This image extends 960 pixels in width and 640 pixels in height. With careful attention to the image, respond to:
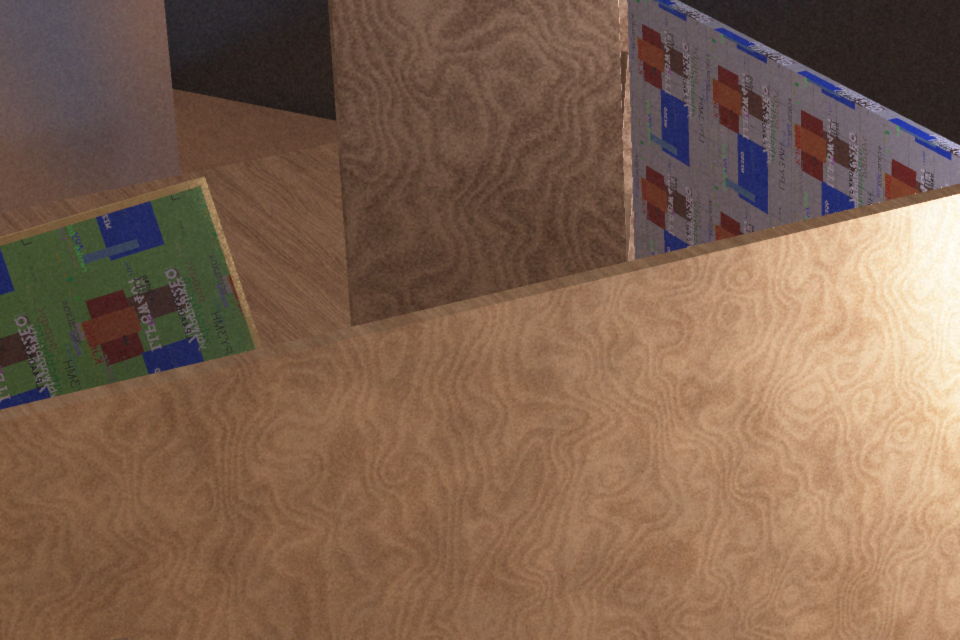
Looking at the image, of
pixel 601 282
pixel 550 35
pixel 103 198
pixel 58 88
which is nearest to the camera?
pixel 601 282

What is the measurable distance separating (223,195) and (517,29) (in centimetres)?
123.6

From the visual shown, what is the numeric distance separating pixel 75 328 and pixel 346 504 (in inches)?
35.61

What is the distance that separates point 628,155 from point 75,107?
2036 millimetres

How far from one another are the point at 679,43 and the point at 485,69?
0.976 meters

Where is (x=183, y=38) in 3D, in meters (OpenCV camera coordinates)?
(-0.627, -0.596, 6.279)

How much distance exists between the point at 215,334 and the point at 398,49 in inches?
28.15

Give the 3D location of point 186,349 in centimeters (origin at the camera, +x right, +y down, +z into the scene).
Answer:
(-31.7, 3.2, 320.1)

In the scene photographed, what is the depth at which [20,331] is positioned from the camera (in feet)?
10.184

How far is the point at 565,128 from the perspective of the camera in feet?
8.556

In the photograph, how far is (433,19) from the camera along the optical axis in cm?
257.5

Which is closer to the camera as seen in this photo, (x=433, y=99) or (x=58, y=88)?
(x=433, y=99)

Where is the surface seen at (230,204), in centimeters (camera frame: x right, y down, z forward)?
(-31.3, -14.5, 372.3)

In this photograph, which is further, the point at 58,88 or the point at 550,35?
the point at 58,88

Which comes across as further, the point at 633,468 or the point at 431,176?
the point at 431,176

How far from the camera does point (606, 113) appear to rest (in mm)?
2599

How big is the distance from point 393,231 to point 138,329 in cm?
59.8

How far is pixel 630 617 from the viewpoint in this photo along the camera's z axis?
246.6 centimetres

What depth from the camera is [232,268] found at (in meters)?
3.246

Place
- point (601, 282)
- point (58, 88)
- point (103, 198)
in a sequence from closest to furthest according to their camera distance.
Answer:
point (601, 282) < point (103, 198) < point (58, 88)

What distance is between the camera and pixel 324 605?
7.635 ft

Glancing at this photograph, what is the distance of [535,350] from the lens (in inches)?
91.79

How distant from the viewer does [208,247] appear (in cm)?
323.4
